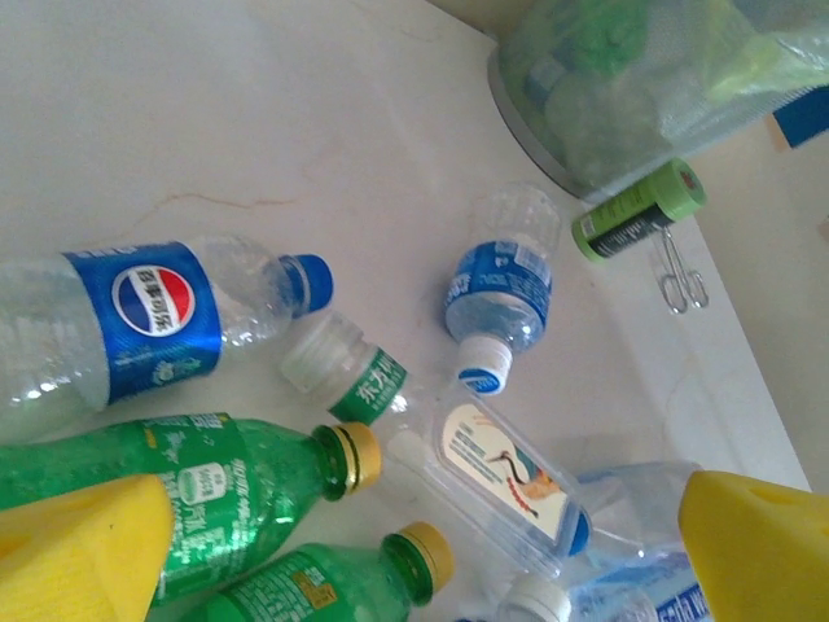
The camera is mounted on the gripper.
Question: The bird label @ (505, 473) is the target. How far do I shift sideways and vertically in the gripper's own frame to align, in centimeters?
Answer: right by 4.0 cm and down by 10.0 cm

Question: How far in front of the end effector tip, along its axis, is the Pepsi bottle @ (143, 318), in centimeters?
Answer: 8.5 cm

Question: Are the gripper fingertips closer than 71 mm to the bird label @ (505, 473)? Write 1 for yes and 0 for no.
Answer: 0

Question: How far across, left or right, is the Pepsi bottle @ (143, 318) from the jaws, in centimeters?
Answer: left by 9.6 cm

